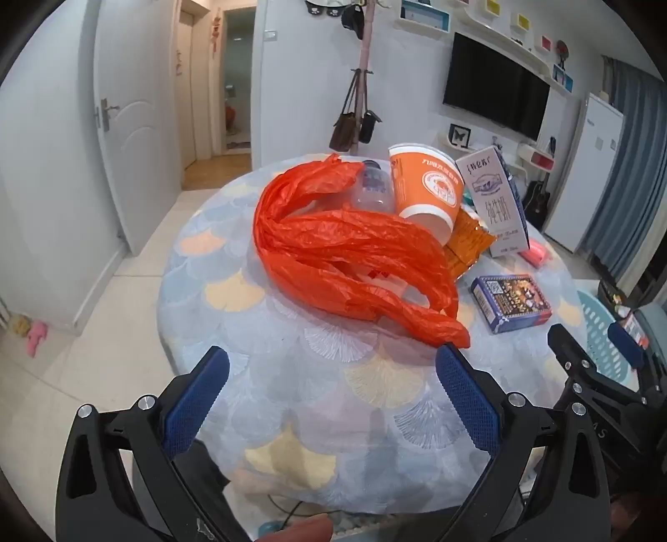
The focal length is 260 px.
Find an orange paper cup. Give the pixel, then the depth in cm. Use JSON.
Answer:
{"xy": [425, 188], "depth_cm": 22.0}

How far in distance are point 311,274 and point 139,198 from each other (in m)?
1.853

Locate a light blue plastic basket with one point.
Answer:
(600, 334)

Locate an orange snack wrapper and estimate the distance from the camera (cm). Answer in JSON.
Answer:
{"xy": [467, 242], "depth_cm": 21.7}

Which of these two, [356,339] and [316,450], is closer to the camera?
[316,450]

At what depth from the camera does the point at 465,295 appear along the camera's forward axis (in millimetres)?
257

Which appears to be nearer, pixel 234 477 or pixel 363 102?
pixel 234 477

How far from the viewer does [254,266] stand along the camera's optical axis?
0.268m

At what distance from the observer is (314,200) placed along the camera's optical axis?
0.286 meters

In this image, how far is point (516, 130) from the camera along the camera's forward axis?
5.008 ft

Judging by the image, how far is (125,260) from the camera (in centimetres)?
132.7

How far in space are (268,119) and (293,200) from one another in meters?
1.743

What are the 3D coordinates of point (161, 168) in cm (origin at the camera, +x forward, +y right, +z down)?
(160.7, -140.3, -88.6)

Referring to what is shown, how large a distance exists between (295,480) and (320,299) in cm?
13.8

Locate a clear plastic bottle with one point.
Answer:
(371, 188)

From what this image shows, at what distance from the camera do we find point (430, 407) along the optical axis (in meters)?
0.156

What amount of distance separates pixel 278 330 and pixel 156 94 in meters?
2.206

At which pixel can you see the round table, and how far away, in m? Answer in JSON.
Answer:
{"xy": [334, 396], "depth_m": 0.164}

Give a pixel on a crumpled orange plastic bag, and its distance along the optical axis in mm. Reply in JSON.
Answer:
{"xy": [350, 254], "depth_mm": 200}

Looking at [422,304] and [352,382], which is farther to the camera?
[422,304]

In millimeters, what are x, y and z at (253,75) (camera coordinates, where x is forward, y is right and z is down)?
(1334, -565, -1429)

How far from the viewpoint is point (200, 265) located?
0.264 m

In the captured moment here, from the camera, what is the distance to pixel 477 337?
0.220 metres
